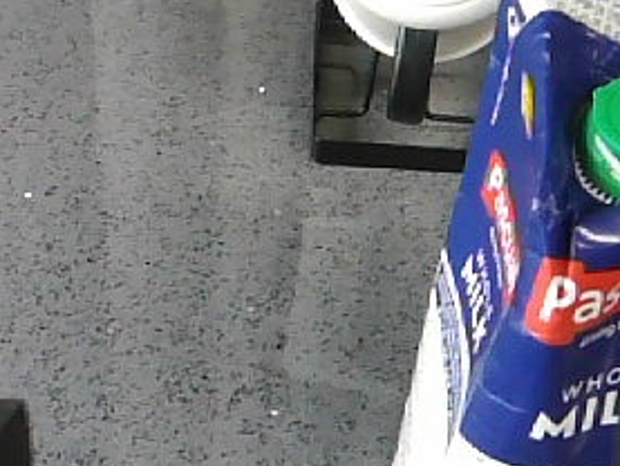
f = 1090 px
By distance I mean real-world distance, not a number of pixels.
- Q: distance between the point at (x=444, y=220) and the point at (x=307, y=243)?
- About 0.064 m apart.
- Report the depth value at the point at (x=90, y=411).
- 0.404 m, roughly.
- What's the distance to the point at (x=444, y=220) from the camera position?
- Around 0.491 m.
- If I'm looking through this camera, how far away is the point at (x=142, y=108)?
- Close to 0.538 m.
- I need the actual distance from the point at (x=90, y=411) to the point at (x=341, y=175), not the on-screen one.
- About 0.168 m.
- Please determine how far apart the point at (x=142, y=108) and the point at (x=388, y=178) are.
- Just about 0.127 m.
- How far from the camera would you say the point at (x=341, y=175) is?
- About 0.510 m from the camera.
